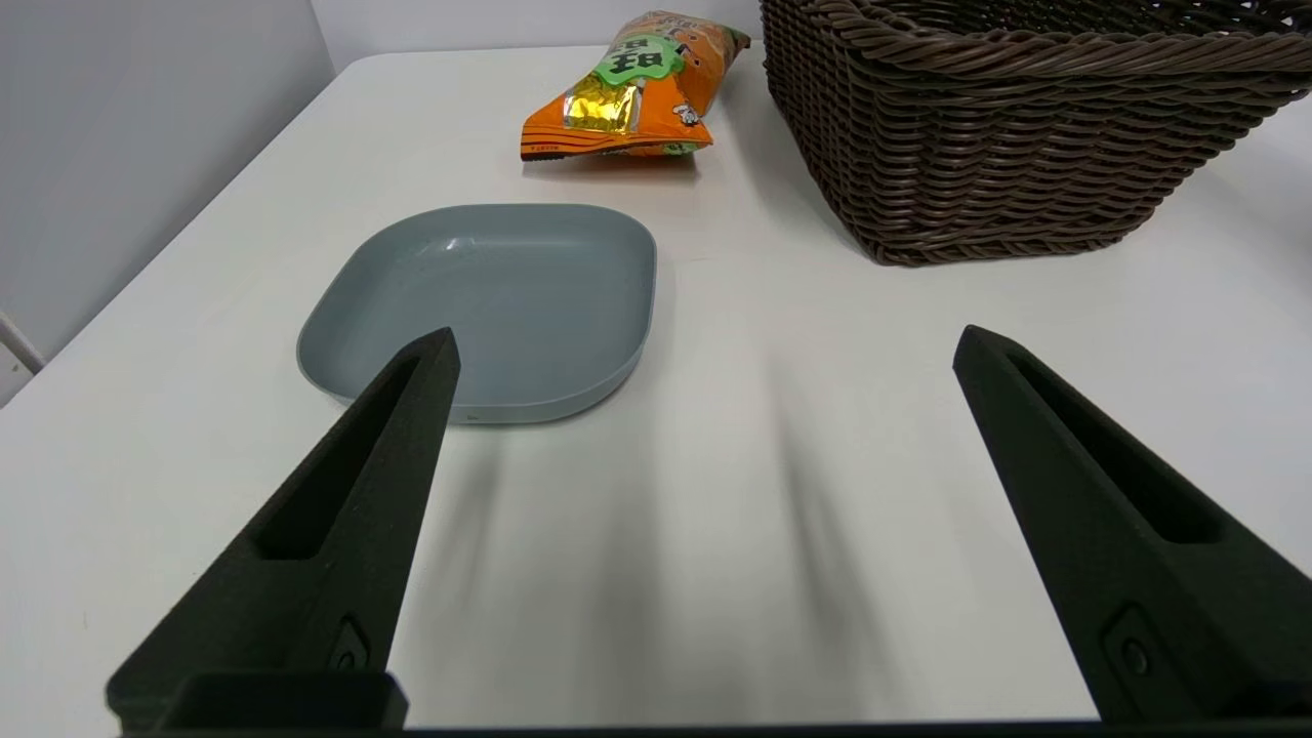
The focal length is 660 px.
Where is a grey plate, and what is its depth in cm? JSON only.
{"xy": [530, 275], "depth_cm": 31.6}
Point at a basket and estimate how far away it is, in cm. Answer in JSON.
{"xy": [1005, 121], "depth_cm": 26.2}
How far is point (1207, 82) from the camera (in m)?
0.258
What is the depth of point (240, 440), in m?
0.244
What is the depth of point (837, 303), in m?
0.298
